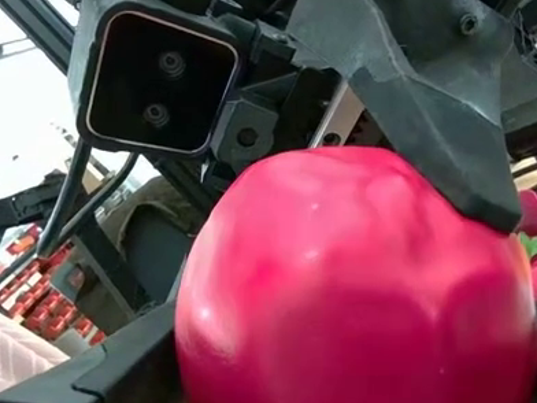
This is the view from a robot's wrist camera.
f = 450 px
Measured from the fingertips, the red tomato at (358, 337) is 4.6 centimetres away.
